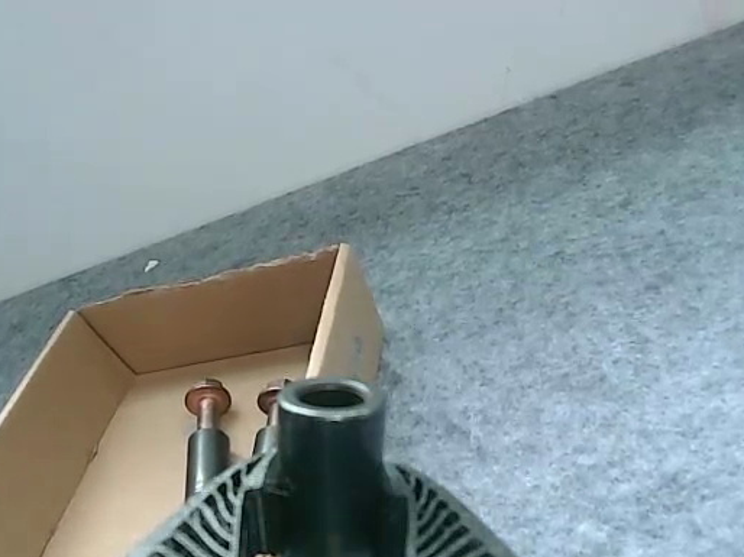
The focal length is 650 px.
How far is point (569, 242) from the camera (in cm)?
31.5
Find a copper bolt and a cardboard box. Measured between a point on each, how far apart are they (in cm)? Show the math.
Copper bolt: pixel (209, 401), depth ≈ 29.8 cm
Cardboard box: pixel (77, 470), depth ≈ 31.3 cm
Offset across the image ≈ 7.5 cm
Depth offset = 31.3 − 29.8 = 1.5 cm
Straight-line distance = √(offset across the image² + depth offset²) = √(7.5² + 1.5²) = 7.6 cm
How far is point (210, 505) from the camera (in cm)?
10.3
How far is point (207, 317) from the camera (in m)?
0.325
